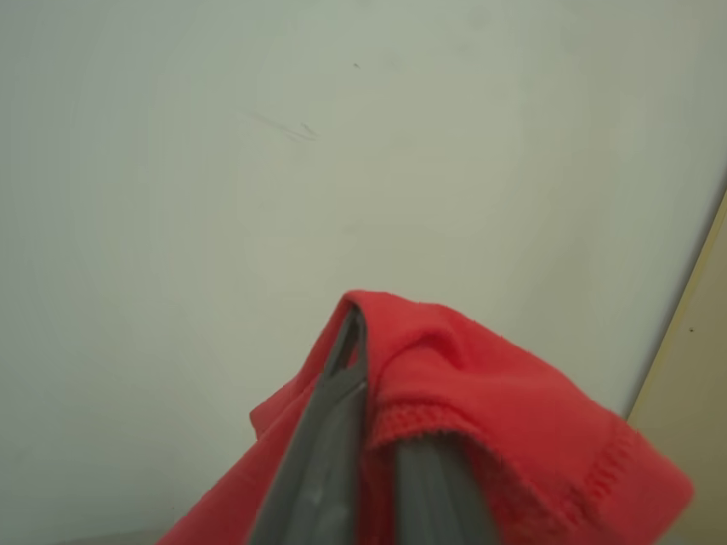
### What's the camera depth reading for point 338,234?
A: 57 cm B: 184 cm C: 102 cm
A

### how far away is point 709,15 from the camera in this shot
A: 105 cm B: 35 cm C: 20 cm D: 60 cm
D

### Range to point 716,352?
A: 43 cm B: 67 cm C: 27 cm D: 17 cm
B

